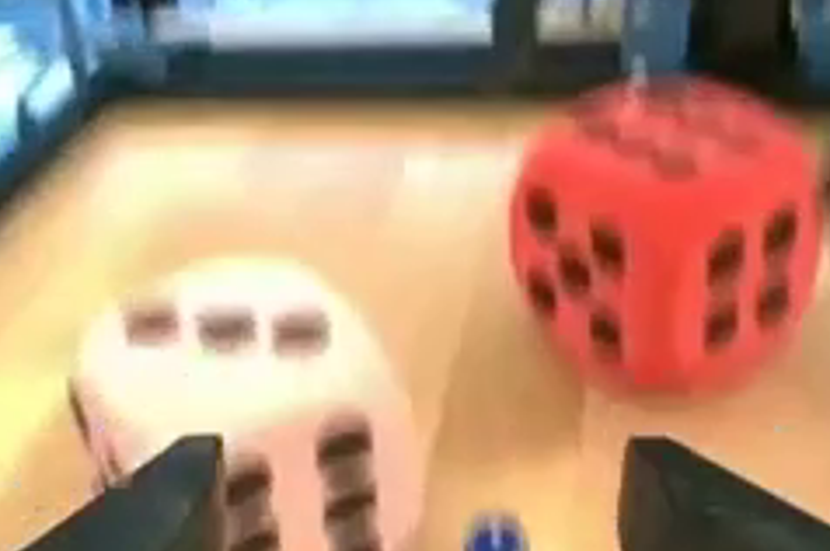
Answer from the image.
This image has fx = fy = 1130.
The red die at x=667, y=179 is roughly 4 inches across.
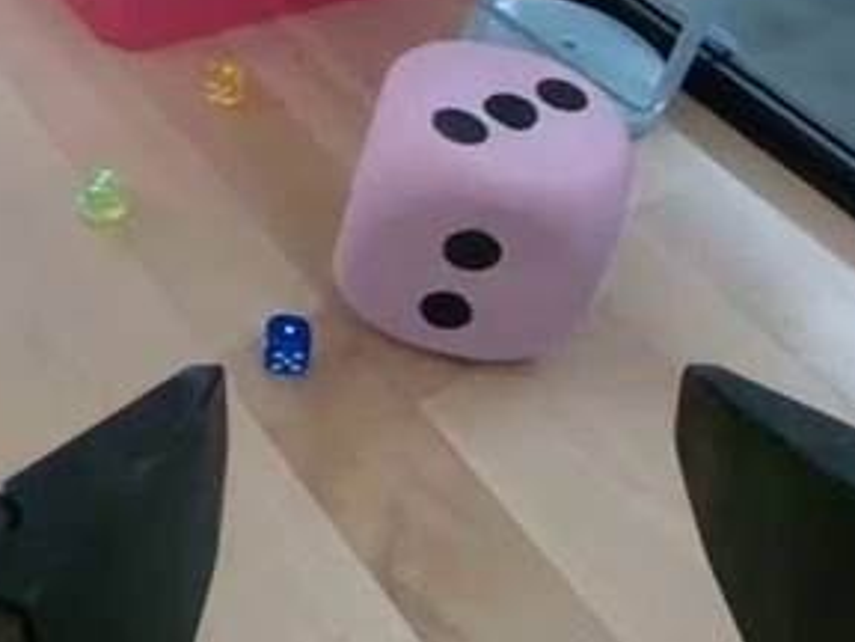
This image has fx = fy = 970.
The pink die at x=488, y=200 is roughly 3 inches across.
